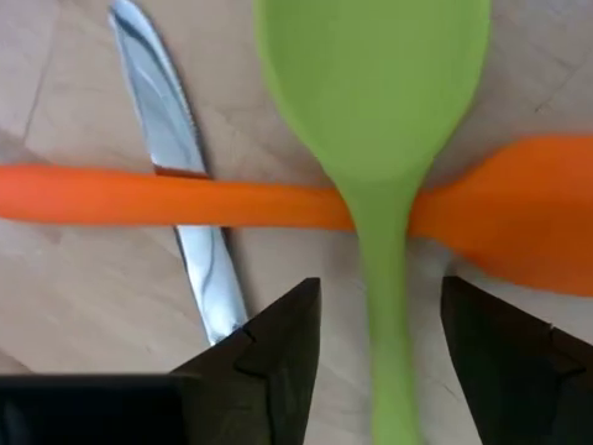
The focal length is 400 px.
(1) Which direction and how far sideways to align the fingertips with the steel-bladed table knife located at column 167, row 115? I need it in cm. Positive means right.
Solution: -5
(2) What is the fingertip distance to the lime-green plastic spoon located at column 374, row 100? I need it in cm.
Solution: 5
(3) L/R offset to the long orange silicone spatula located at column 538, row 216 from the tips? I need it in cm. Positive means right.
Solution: 3
